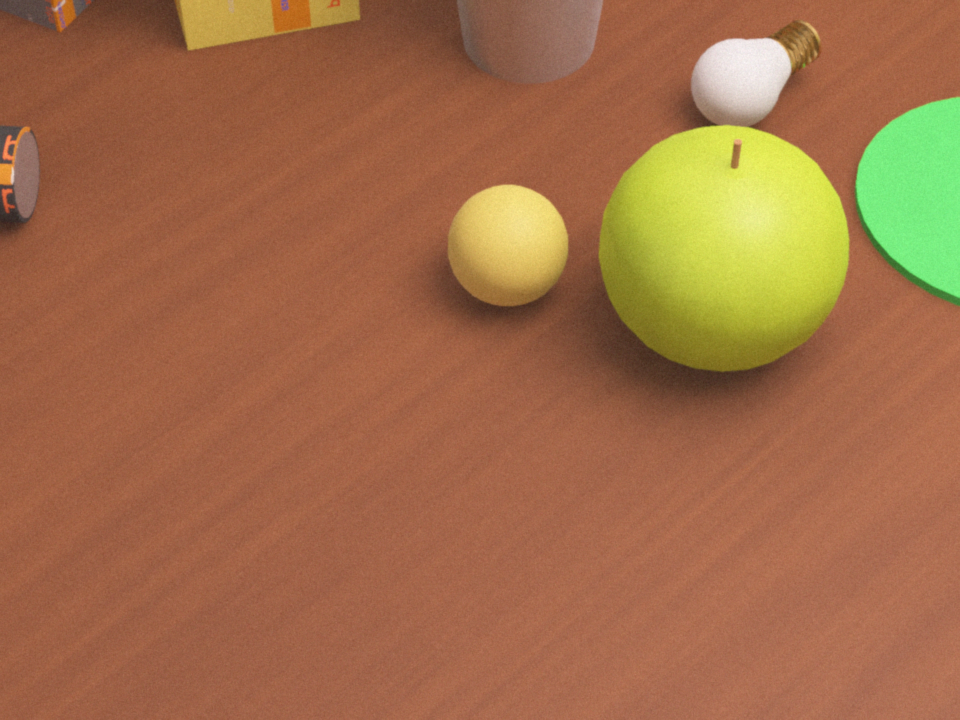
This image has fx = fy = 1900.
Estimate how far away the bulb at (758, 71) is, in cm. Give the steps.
Actual size ≈ 2.6 cm
Opposite edges: (727, 40), (779, 92)
Apparent size = √((779 - 727)² + (92 - 40)²) = 74 px
Distance = focal length · actual size / apparent size = 1900 · 2.6 / 74 = 66.8 cm
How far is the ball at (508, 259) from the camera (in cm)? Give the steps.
Actual size ≈ 3.9 cm
Opposite edges: (508, 185), (508, 305)
Apparent size = 305 - 185 = 120 px
Distance = focal length · actual size / apparent size = 1900 · 3.9 / 120 = 61.8 cm
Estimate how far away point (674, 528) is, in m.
0.579
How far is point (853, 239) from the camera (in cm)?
65.6
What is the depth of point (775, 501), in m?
0.585
